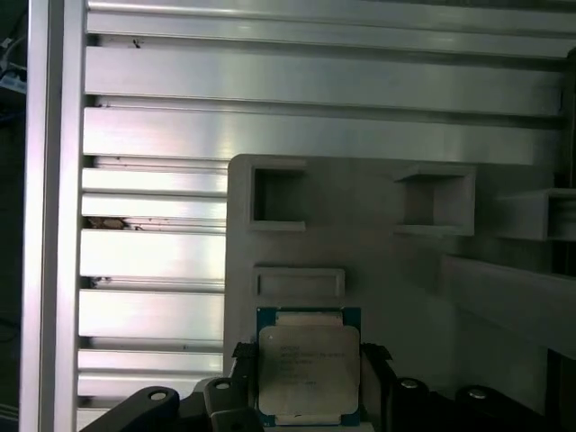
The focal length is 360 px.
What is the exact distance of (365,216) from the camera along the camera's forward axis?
229mm

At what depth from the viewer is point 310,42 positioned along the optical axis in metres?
0.233

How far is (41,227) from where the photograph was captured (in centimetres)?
22.7

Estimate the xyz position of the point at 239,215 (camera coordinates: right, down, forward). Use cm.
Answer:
(-3.1, -0.3, 22.7)

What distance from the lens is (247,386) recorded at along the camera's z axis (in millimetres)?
113

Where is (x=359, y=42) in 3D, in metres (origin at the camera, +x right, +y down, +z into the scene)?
(0.047, -0.117, 0.234)

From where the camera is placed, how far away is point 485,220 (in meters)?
0.233

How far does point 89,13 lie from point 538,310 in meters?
0.299

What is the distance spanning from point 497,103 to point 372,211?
0.375 ft

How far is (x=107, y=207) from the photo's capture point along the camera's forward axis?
23.1 cm

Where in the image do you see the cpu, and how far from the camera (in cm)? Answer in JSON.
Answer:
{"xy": [308, 367], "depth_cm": 14.5}

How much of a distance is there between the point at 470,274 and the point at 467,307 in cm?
2.0

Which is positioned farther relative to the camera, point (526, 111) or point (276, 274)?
point (526, 111)

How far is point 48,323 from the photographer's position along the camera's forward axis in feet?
0.754

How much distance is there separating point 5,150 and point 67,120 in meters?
1.003

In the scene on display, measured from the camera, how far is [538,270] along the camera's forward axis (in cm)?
23.6

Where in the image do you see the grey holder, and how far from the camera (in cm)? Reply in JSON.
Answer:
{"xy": [405, 270], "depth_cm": 23.1}
